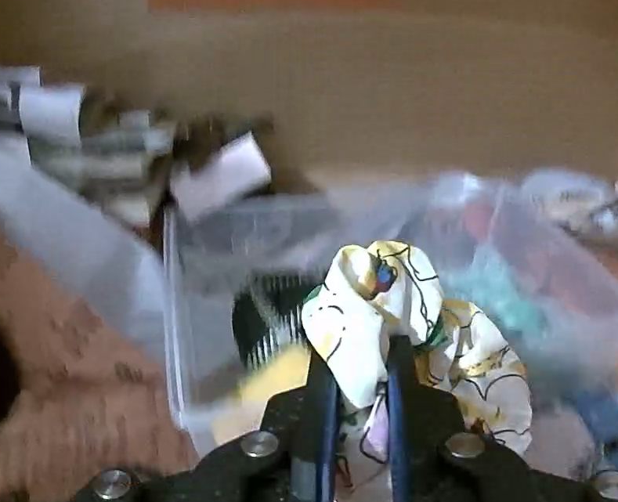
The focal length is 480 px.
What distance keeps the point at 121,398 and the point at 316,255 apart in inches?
6.93

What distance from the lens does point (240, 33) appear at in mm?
359

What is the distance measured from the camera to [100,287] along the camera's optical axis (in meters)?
0.29

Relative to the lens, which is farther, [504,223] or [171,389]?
[504,223]

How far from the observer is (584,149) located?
459 millimetres

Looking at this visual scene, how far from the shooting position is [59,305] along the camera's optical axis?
24.6 cm

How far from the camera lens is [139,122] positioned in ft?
1.10

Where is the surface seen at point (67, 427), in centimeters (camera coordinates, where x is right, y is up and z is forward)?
(-14.5, -10.5, 24.6)

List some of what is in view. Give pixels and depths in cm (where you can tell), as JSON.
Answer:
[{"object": "wooden shelf niche", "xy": [326, 77], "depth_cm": 38.9}, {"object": "clear plastic box", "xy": [240, 272]}]

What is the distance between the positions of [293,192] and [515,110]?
23.1 centimetres

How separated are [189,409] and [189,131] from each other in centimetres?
23.9

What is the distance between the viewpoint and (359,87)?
1.306 ft

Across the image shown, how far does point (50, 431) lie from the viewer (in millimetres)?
243

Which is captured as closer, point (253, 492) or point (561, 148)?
point (253, 492)

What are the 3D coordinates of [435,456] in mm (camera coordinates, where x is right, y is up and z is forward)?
(22, -37, 78)

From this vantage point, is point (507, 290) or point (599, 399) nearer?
point (599, 399)

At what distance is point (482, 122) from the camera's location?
16.91 inches

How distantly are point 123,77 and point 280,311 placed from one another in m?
0.24
